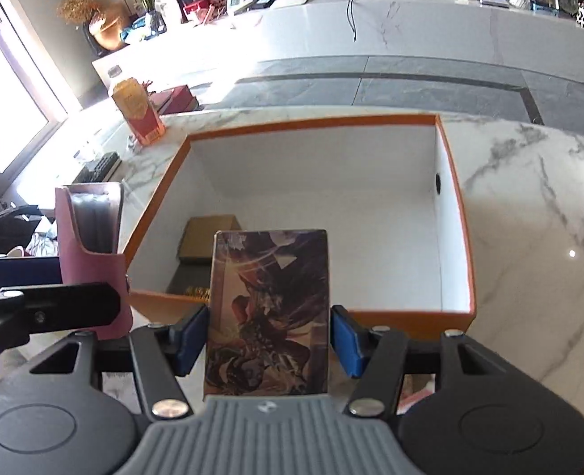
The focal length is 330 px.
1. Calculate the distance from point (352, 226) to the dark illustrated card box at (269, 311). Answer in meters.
0.272
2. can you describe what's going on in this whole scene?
a black gripper is holding a dark, illustrated box in front of a large open box with a white inside and a brown rim. the big box sits on a pale counter and has a smaller brown and black item in its left side. another black gripper on the left has something pink, and a few other things are behind it at the back left.
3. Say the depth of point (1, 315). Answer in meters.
0.071
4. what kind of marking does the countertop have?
grey marble-like veins
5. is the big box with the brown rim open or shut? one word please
open
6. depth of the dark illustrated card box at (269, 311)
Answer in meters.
0.134
